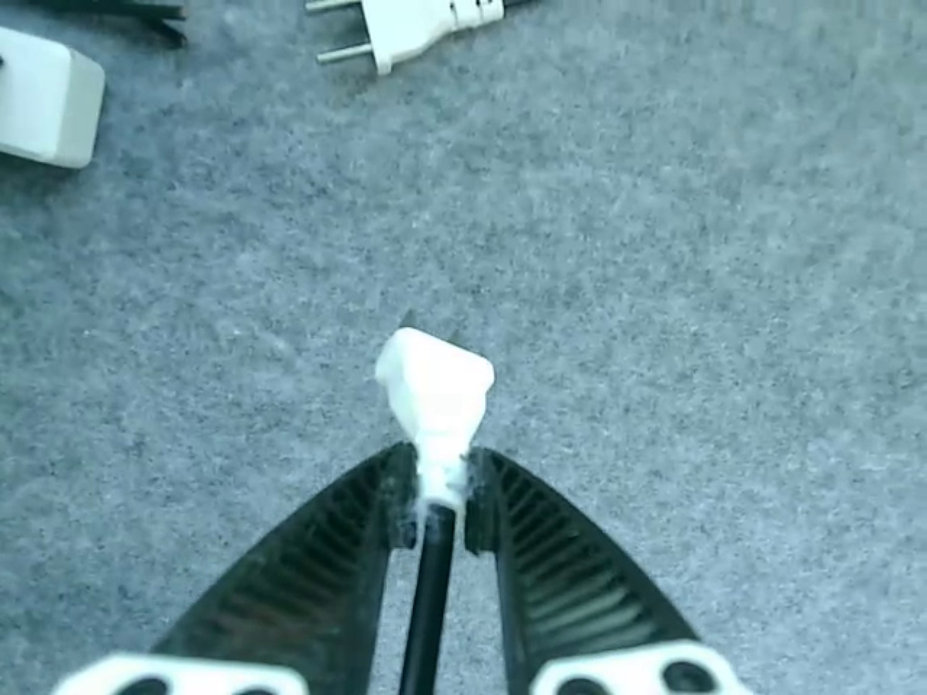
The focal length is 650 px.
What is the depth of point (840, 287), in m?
0.21
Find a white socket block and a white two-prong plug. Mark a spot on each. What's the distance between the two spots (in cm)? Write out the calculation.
White socket block: at (49, 83), depth ≈ 15.9 cm
White two-prong plug: at (403, 28), depth ≈ 17.0 cm
Offset across the image ≈ 8.7 cm
Depth offset = 17.0 - 15.9 = 1.1 cm
Straight-line distance = √(offset across the image² + depth offset²) = √(8.7² + 1.1²) = 8.8 cm
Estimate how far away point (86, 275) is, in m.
0.19
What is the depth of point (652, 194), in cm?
19.7
